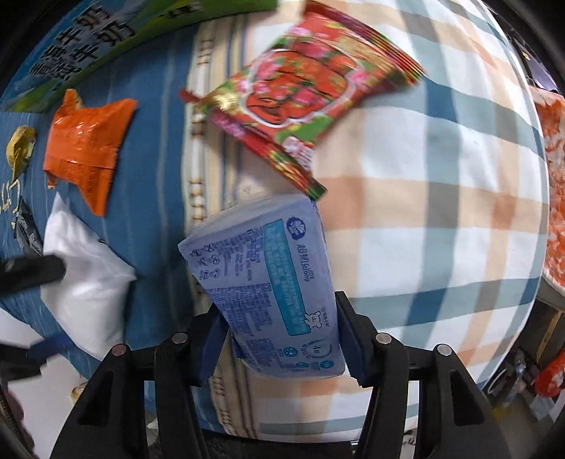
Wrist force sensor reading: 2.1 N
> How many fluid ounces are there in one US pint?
16 fluid ounces
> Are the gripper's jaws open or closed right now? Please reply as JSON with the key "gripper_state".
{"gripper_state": "open"}
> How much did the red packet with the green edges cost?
I can't tell its price from the photo.
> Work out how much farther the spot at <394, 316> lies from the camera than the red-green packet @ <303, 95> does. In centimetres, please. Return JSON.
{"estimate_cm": 4.6}
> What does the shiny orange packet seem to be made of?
Thin plastic or foil
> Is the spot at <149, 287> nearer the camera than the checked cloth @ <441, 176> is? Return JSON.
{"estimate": false}
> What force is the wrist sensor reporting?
The wrist sensor is reporting 2.1 N.
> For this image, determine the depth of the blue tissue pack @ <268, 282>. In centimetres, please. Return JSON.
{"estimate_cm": 8.6}
